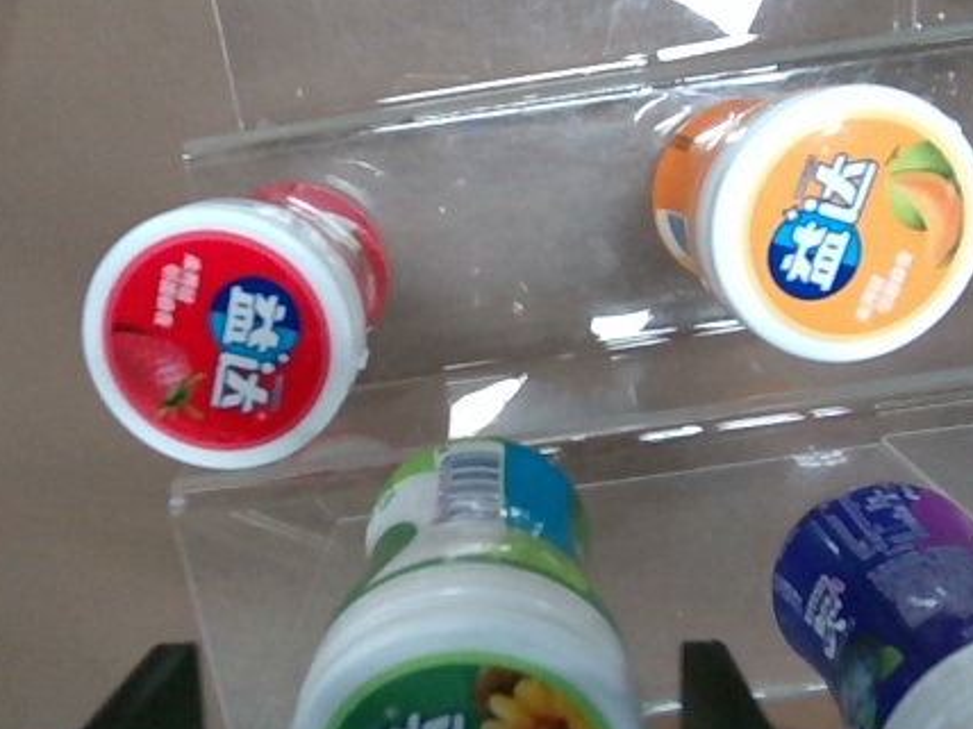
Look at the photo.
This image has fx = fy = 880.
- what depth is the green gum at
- Roughly 12.5 centimeters.
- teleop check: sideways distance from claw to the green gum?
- 0.5 centimeters right to line up with the green gum.
